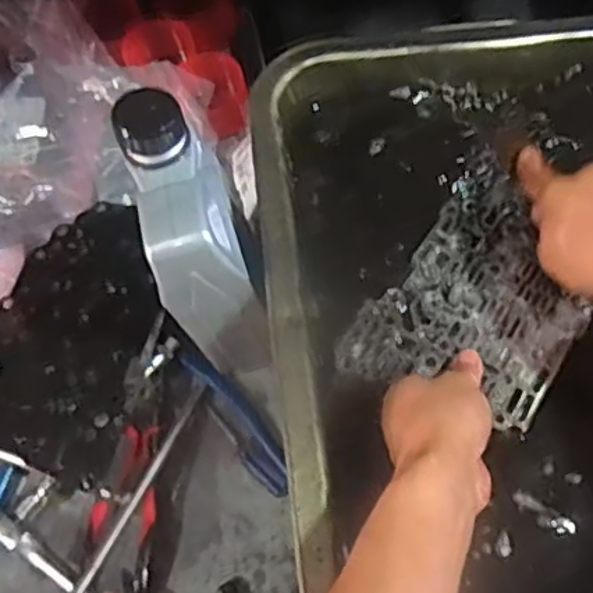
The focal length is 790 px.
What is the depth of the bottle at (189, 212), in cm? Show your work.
Opposite edges: (150, 87), (229, 372)
Real span ≈ 20.4 cm
Apparent span = √((229 − 150)² + (372 − 87)²) = 296 px
Depth = focal length × real span ÷ apparent span = 790 × 20.4 ÷ 296 = 54.4 cm
